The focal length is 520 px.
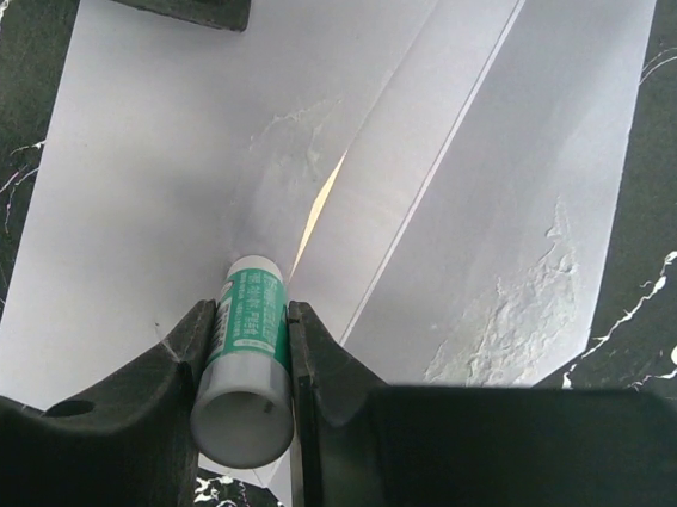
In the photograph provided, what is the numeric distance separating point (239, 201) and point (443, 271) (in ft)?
0.222

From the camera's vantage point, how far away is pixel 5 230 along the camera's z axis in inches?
6.11

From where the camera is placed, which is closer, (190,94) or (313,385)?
(313,385)

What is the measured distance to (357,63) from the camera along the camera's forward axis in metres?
0.143

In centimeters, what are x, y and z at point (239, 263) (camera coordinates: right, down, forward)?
(-3.1, 0.3, 15.8)

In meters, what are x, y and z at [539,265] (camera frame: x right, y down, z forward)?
(0.062, 0.004, 0.169)

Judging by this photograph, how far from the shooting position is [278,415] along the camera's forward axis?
101 millimetres

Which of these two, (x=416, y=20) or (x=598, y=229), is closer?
(x=416, y=20)

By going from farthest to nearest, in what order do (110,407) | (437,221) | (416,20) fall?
(437,221)
(416,20)
(110,407)

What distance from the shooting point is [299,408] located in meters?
0.095

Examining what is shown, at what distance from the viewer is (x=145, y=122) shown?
0.145m

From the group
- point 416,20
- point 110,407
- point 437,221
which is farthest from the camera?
point 437,221

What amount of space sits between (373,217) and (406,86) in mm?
39

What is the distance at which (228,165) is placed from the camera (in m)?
0.151

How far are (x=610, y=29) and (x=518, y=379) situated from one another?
0.110 metres

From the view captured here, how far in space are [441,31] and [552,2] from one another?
0.029 meters

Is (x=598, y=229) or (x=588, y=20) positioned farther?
(x=598, y=229)

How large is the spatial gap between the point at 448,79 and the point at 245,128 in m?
0.058

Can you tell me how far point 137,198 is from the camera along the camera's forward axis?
15.3 centimetres

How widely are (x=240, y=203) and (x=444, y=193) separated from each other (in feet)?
0.201

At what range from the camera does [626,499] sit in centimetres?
3.2

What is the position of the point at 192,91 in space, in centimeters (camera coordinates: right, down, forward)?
(-4.2, -4.6, 14.3)

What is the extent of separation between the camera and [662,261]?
17.1cm
